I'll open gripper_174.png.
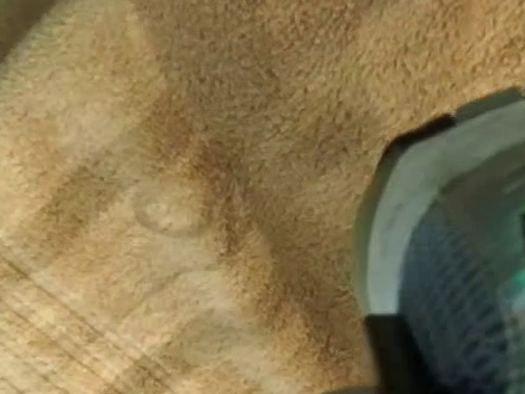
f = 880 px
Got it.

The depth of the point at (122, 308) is 0.399 m.
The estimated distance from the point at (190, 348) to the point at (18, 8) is 0.176 m.
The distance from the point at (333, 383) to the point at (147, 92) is 0.157 m.
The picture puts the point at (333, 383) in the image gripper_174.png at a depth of 0.401 m.
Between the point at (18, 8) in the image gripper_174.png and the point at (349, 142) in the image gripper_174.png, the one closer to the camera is the point at (349, 142) in the image gripper_174.png.
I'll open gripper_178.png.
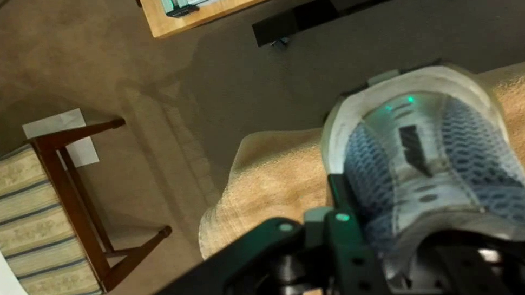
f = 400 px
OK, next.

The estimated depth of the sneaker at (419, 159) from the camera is 0.126 m.
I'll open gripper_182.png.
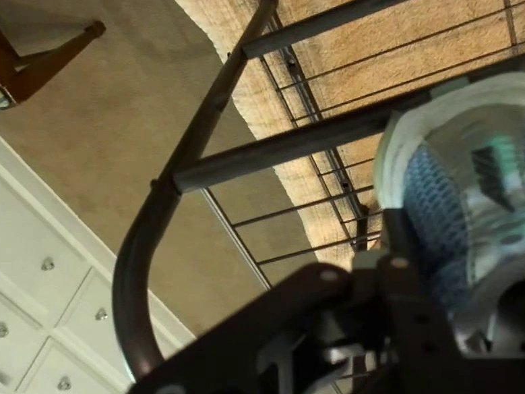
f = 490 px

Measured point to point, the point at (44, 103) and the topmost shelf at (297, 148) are 1.524 m apart.
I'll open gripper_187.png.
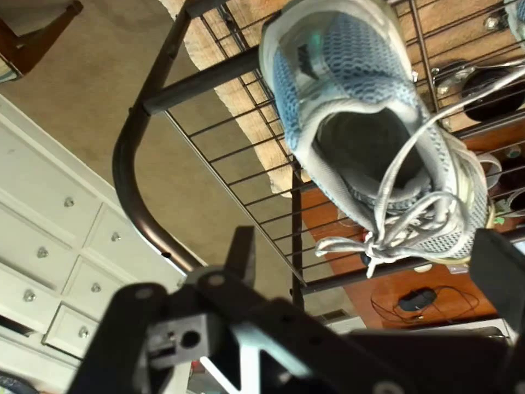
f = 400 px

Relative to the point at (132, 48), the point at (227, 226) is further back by 0.695 m.
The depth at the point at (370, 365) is 0.073 m.
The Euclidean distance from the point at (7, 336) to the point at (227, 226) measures 1.064 m.
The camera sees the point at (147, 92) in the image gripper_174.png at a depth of 0.355 m.
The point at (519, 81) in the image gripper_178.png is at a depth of 0.495 m.
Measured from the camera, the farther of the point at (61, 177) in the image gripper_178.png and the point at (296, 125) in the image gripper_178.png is the point at (296, 125) in the image gripper_178.png.
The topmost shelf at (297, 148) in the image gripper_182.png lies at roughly 0.226 m from the camera.
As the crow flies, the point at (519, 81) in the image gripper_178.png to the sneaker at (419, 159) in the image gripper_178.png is 0.469 m.
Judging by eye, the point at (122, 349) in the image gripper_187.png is 0.089 m from the camera.
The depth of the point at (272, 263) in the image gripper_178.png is 0.109 m.
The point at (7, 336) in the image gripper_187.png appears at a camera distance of 1.316 m.
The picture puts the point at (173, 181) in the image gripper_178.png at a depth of 1.540 m.
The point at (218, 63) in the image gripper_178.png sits 1.382 m from the camera.
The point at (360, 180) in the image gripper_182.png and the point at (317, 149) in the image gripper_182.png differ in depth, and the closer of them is the point at (317, 149) in the image gripper_182.png.
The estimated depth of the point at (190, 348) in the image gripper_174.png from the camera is 0.404 m.
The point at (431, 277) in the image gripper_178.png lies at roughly 0.094 m from the camera.
